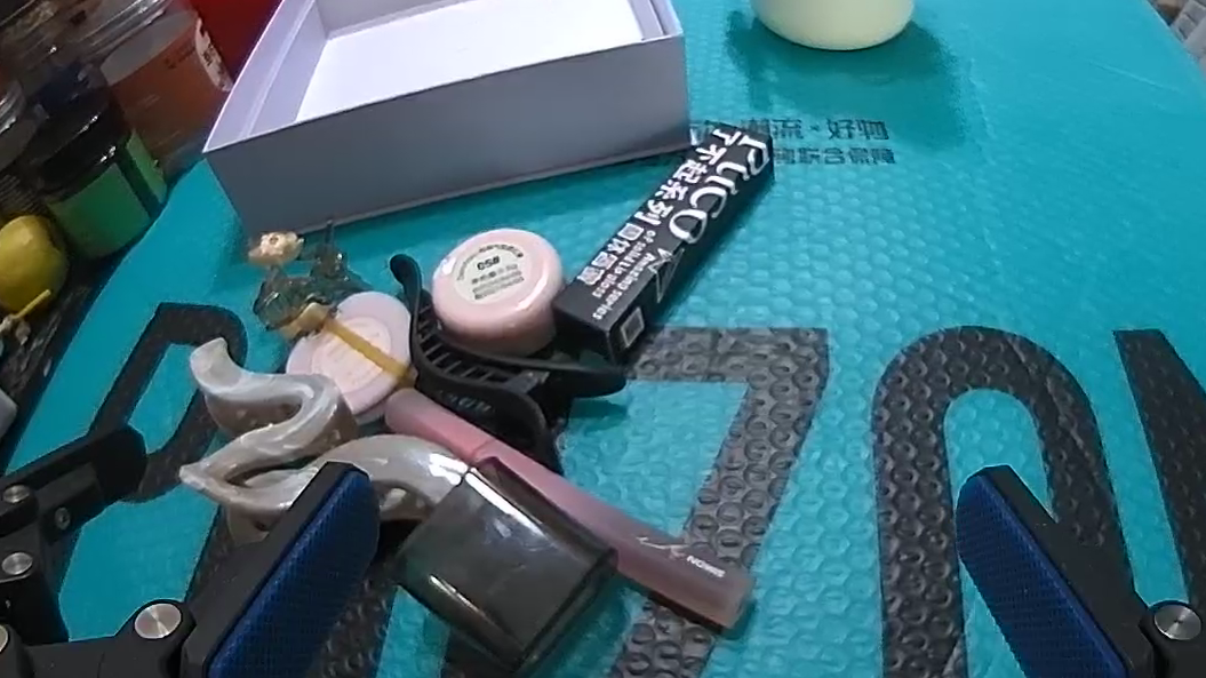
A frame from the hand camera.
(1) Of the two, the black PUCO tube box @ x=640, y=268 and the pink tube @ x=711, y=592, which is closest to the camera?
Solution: the pink tube
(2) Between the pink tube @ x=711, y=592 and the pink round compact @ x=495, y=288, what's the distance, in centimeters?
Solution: 12.5 cm
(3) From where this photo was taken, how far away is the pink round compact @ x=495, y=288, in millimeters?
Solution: 238 mm
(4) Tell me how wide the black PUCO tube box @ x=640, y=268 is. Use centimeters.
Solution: 3.0 cm
